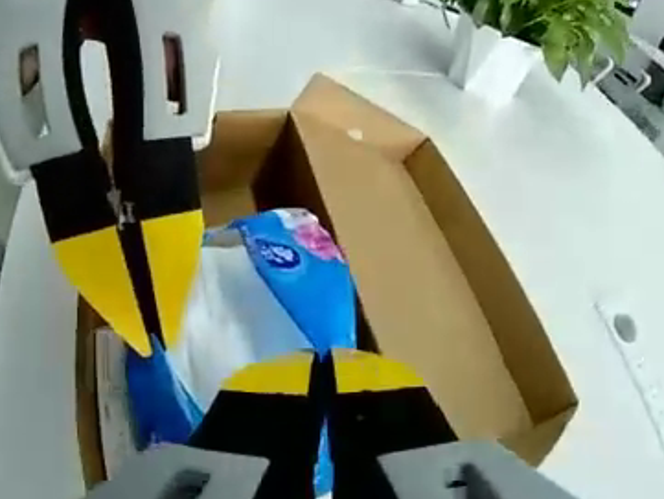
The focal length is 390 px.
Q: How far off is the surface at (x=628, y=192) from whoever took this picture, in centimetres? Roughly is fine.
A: Roughly 51 cm from the viewpoint.
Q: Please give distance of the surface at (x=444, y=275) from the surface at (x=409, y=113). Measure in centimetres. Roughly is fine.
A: Best guess: 29 cm.
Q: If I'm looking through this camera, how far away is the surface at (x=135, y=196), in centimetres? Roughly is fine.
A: That's 10 cm.
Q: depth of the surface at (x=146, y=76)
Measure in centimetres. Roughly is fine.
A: 10 cm from the camera.
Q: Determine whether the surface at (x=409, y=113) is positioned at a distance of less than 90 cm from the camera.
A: yes
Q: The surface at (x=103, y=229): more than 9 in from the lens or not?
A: no
